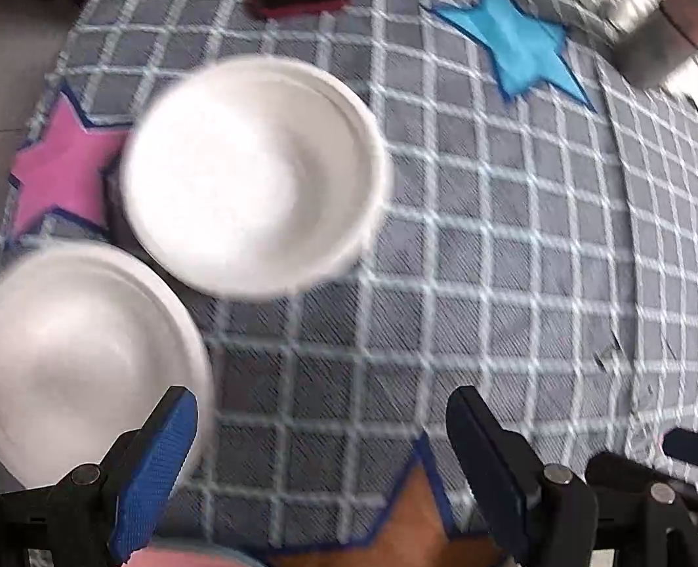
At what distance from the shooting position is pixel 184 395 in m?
0.10

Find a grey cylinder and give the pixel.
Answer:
(685, 18)

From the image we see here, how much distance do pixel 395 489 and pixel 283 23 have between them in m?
0.34

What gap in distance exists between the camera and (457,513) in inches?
8.95

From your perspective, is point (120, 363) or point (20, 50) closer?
point (120, 363)

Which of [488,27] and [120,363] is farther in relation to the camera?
[488,27]

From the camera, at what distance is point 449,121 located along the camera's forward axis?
264 mm

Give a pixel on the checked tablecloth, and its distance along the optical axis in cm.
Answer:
(495,247), 25.6 cm

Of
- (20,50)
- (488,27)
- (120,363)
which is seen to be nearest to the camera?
(120,363)

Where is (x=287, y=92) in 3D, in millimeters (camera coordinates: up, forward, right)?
(117, 224, -36)

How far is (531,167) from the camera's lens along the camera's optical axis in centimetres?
27.1

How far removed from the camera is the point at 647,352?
0.27 meters

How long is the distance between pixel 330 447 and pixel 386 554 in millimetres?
87

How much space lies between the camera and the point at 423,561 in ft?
0.72

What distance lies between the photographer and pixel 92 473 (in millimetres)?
65

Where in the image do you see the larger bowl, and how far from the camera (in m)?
(256, 178), 0.234 m

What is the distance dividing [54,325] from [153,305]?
2.73 inches

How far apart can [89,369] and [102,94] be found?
19.6cm

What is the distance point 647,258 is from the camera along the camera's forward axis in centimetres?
28.3

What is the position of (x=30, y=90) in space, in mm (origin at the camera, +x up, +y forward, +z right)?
(618, 865, -1006)
